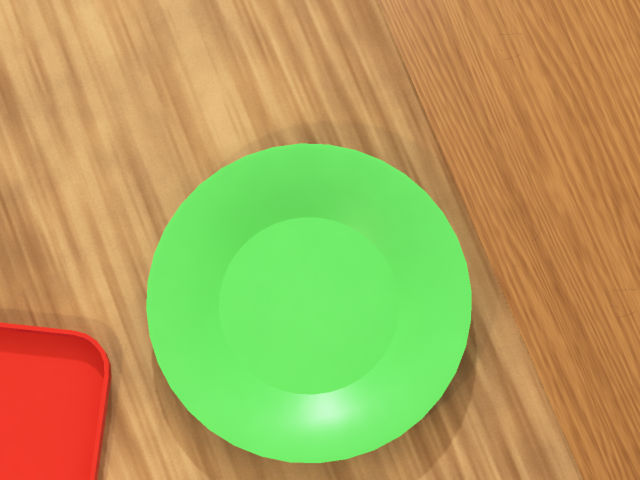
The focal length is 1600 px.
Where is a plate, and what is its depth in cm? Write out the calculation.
Location: (309, 303)
Endpoints: (146, 303), (470, 303)
Size in the image = 470 - 146 = 324 px
True size ≈ 16.2 cm
Depth = focal length × true size / size in the image = 1600 × 16.2 / 324 = 80.0 cm
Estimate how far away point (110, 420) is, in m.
0.804
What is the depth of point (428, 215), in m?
0.813
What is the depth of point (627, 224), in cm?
175.9
